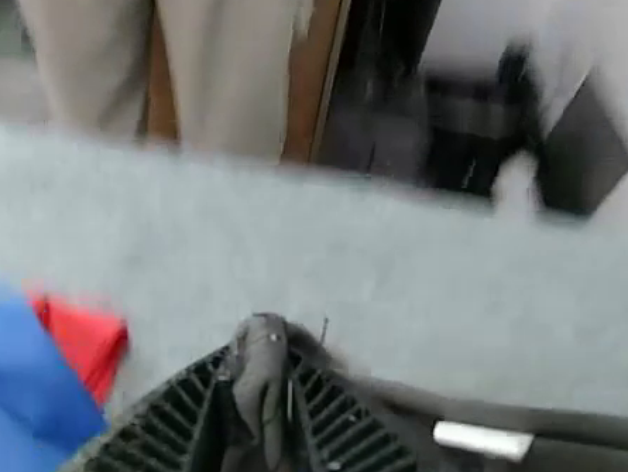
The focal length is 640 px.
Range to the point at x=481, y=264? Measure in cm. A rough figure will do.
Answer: I'd say 50 centimetres.
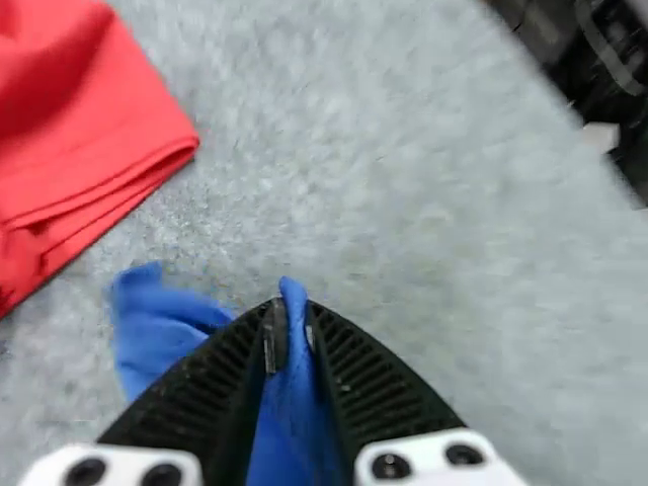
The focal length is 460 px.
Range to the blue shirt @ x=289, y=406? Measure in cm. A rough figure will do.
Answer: I'd say 12 centimetres.
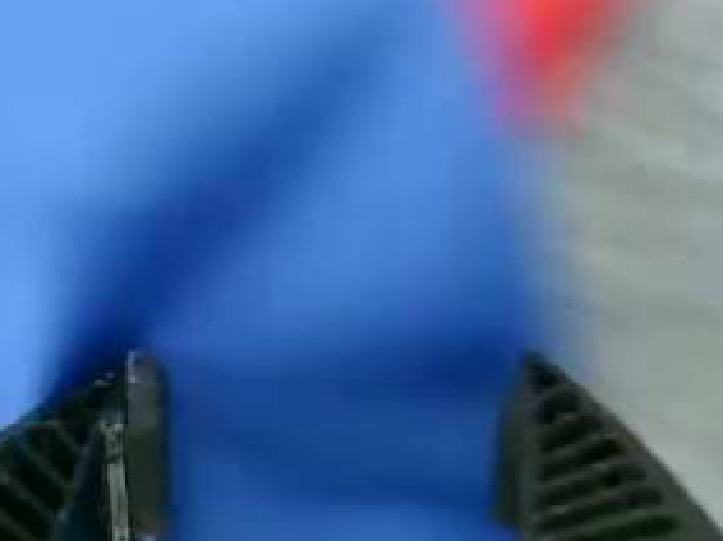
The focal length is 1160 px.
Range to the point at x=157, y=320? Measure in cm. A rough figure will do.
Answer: I'd say 14 centimetres.
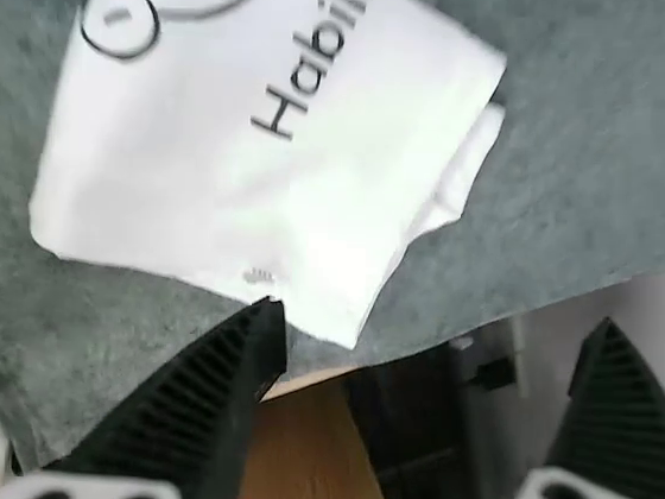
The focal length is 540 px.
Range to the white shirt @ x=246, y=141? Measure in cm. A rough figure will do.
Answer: I'd say 22 centimetres.
